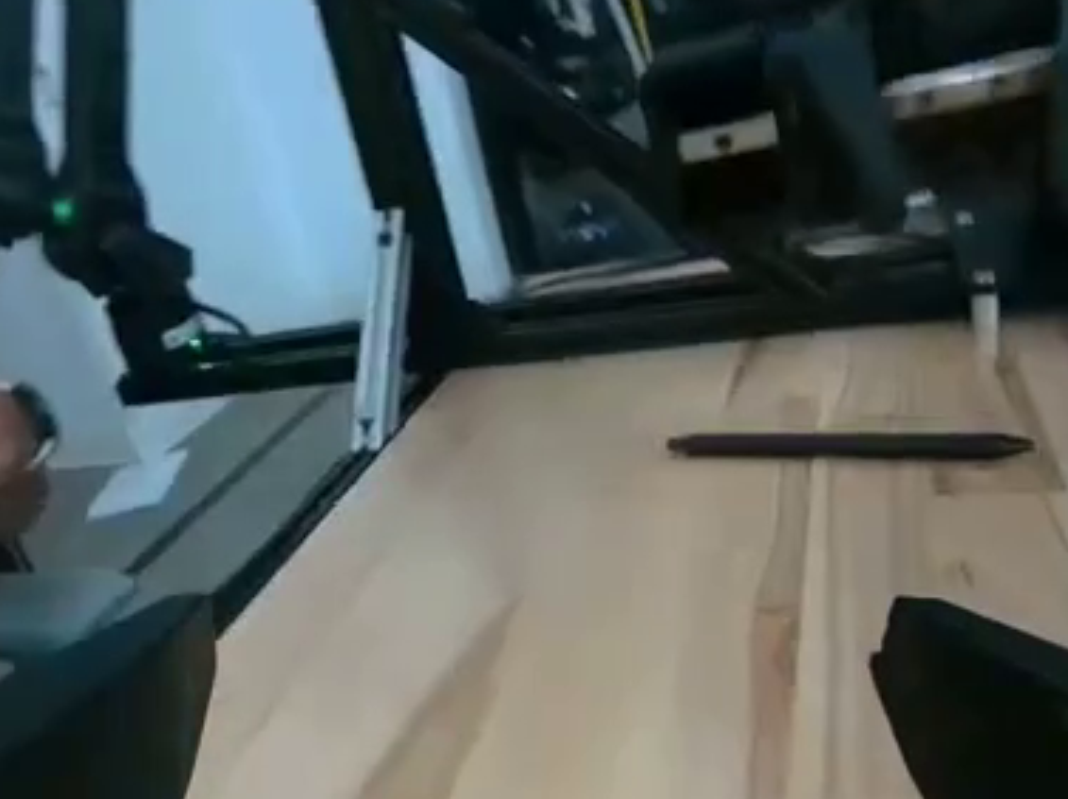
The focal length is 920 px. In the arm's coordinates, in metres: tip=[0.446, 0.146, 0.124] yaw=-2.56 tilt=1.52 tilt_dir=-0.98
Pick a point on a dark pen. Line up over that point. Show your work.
Dark pen: pixel (848, 446)
Where the gripper would land: below the image
Error right in the image: about 0.125 m
Error up in the image: about 0.263 m
Image right, in the arm's axes = (cos(yaw), sin(yaw)) = (cos(-2.56), sin(-2.56)) = (-0.836, -0.549)
Image up, in the arm's axes = (-sin(yaw), cos(yaw)) = (0.549, -0.836)
Move = error right * image right + error up * image up = 0.125 * (-0.836, -0.549) + 0.263 * (0.549, -0.836) = (0.040, -0.288) m
New position = tip + move = (0.446, 0.146) + (0.040, -0.288) = (0.486, -0.142) m
Distance to move = sqrt(0.040^2 + (-0.288)^2) = 0.291 m
Lined up already (within 0.02 m)? 0.291 >= 0.02, so no
